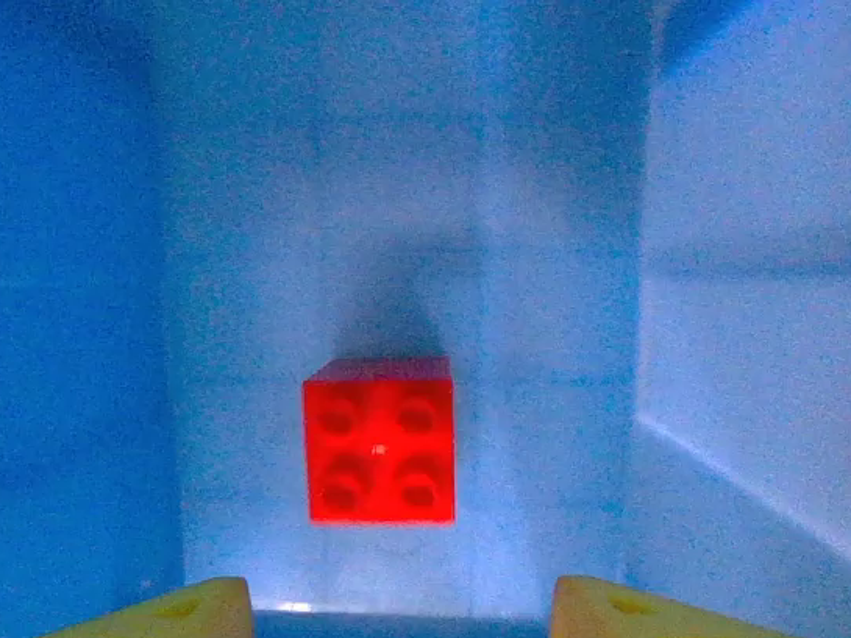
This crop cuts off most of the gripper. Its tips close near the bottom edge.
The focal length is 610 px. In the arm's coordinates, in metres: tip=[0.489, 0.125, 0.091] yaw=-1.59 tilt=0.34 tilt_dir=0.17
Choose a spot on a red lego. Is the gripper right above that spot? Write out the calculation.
Red lego: pixel (380, 414)
Going straight down, the gripper lands at: (410, 522)
Offset right in the image: about -0.006 m
Offset up in the image: about 0.024 m
Image right, in the arm's axes = (cos(yaw), sin(yaw)) = (cos(-1.59), sin(-1.59)) = (-0.019, -1.000)
Image up, in the arm's axes = (-sin(yaw), cos(yaw)) = (1.000, -0.019)
Move = offset right * image right + offset up * image up = -0.006 * (-0.019, -1.000) + 0.024 * (1.000, -0.019) = (0.024, 0.006) m
Goal = tip + move = (0.489, 0.125) + (0.024, 0.006) = (0.513, 0.131) m
Distance to move = sqrt(0.024^2 + 0.006^2) = 0.025 m
Lined up (within 0.02 m)? 0.025 >= 0.02, so no
